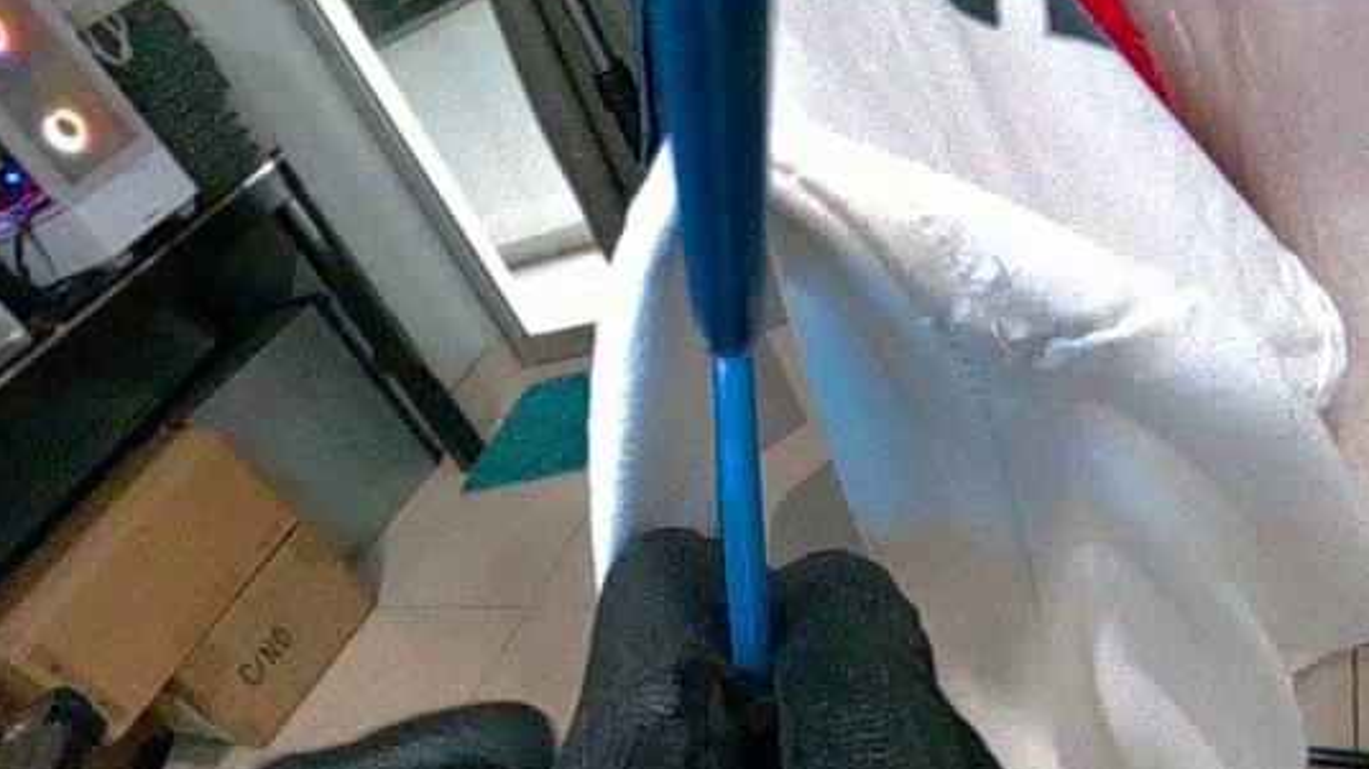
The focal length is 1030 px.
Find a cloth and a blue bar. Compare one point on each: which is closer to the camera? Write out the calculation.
Cloth: pixel (1283, 37), depth ≈ 54.3 cm
Blue bar: pixel (731, 369), depth ≈ 8.1 cm
Compare the depths: 8.1 < 54.3
Closer to the camera: blue bar
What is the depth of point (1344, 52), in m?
0.52
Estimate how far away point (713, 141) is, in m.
0.07
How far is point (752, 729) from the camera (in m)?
0.07
